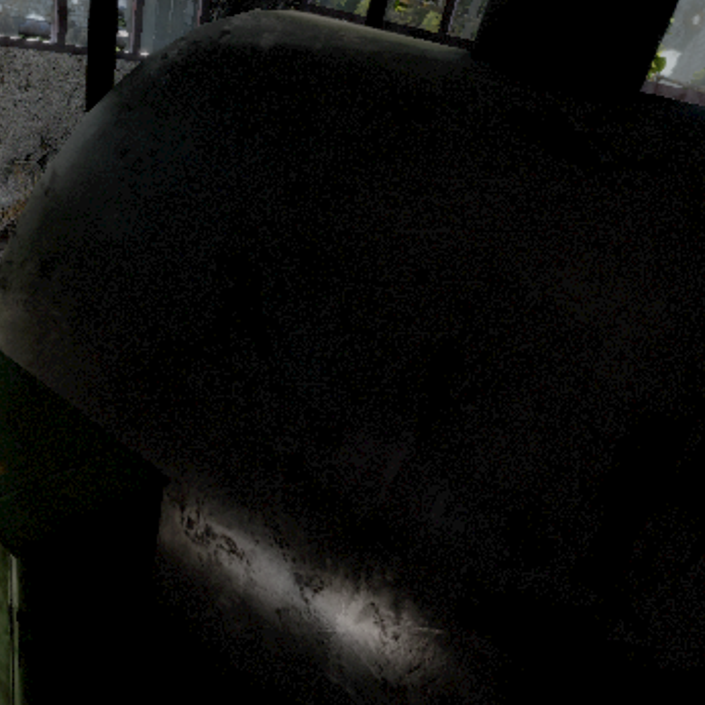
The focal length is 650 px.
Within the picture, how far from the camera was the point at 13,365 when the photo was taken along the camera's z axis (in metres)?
2.24

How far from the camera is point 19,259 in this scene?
2.57m

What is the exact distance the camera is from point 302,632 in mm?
1934

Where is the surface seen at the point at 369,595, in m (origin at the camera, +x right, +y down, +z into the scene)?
(0.04, 0.70, 1.81)

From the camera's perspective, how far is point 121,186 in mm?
2474

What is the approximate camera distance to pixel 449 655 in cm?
170

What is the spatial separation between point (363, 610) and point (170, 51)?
2.41 meters

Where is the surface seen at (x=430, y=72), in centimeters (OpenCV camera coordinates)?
(28, -106, 263)

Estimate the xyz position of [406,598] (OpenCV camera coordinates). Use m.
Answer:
(0.14, 0.68, 1.76)

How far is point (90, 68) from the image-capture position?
3.04 meters

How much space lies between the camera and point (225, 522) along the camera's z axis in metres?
2.05

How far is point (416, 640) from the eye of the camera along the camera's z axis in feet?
5.72

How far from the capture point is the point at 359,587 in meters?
1.83
